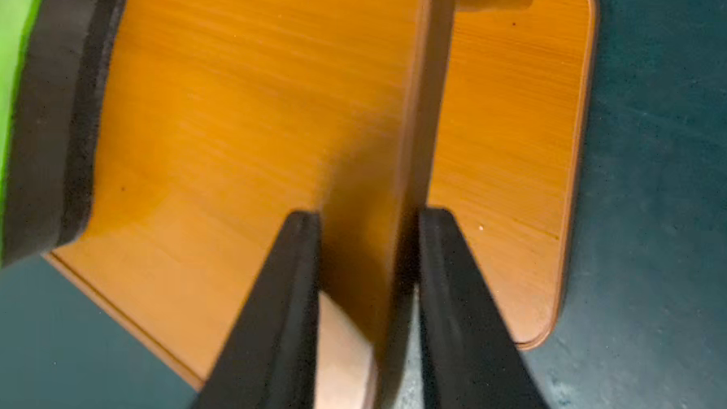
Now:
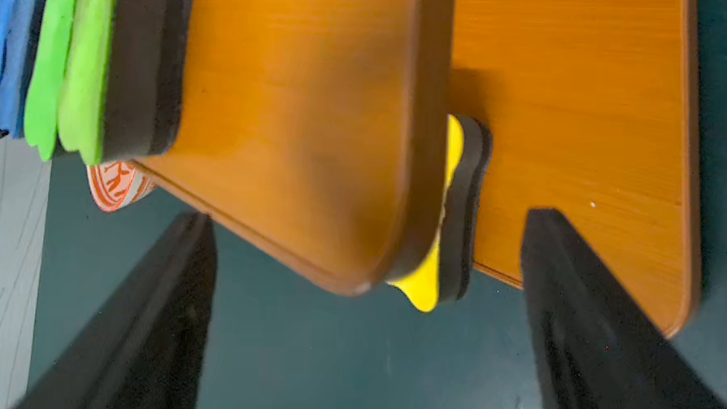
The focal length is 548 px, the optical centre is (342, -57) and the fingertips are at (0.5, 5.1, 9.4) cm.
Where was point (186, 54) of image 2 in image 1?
[98, 139]
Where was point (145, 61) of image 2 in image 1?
[50, 155]
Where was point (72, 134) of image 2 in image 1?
out of view
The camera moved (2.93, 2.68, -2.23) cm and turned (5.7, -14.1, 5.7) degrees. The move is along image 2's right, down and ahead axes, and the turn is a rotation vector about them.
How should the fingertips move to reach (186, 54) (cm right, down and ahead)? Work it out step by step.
In image 1: (98, 139)
Lens distortion: small
With the camera's turn undone = (98, 139) rotated by (-5.7, 14.1, -5.7) degrees = (262, 203)
Parallax in y = 203 - 54 = 149 px
Pixels from centre = 203 - (-57) = 260 px
Depth = (focal length * move down - pixels from centre * move ahead) / parallax = (548 * 2.68 - 260 * (-2.23)) / 149 = (1468.64 - (-579.8)) / 149 = 2048.44 / 149 = 13.7 cm
Right of the camera ≈ -3.9 cm
Down from the camera ≈ 2.6 cm
From the fingertips = (right, down, depth) - fingertips = (-3.9, 2.6, 13.7) - (0.5, 5.1, 9.4) = (-4.4, -2.5, 4.3) cm
Would closing now pinch that exact spot? no
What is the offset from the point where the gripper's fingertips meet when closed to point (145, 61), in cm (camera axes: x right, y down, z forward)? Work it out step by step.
In image 1: (50, 155)
Lens distortion: small
With the camera's turn undone = (50, 155) rotated by (-5.7, 14.1, -5.7) degrees = (220, 219)
Parallax in y = 219 - 61 = 158 px
Pixels from centre = 219 - (-57) = 276 px
Depth = (focal length * move down - pixels from centre * move ahead) / parallax = (548 * 2.68 - 276 * (-2.23)) / 158 = (1468.64 - (-615.48)) / 158 = 2084.12 / 158 = 13.2 cm
Right of the camera ≈ -4.8 cm
Down from the camera ≈ 2.7 cm
From the fingertips = (right, down, depth) - fingertips = (-4.8, 2.7, 13.2) - (0.5, 5.1, 9.4) = (-5.3, -2.4, 3.8) cm
Would closing now pinch that exact spot? no
